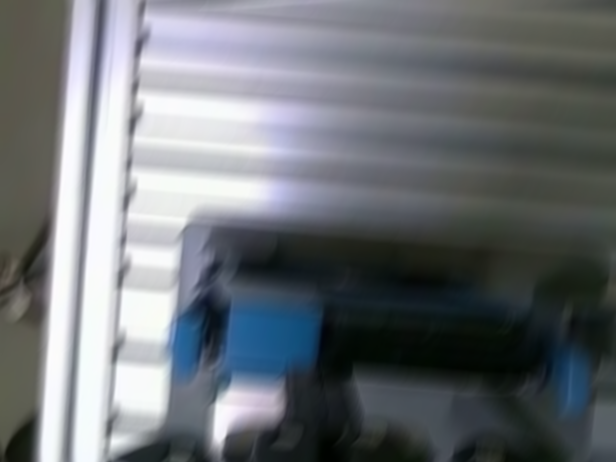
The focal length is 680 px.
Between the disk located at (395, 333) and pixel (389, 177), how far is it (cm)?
16.1 cm.
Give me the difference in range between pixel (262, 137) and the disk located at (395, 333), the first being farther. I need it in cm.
14.5 cm.
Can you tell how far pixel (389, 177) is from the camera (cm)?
35.1 cm.
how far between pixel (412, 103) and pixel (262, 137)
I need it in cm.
7.9 cm.
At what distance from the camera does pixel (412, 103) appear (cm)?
34.9 cm.
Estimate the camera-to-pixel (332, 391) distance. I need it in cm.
15.6 cm.
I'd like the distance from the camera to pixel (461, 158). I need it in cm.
35.3 cm.
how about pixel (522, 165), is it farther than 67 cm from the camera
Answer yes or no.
No.
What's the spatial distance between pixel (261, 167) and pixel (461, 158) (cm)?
10.3 cm.
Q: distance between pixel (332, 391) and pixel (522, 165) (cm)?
23.6 cm.
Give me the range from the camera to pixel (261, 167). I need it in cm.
34.8 cm.
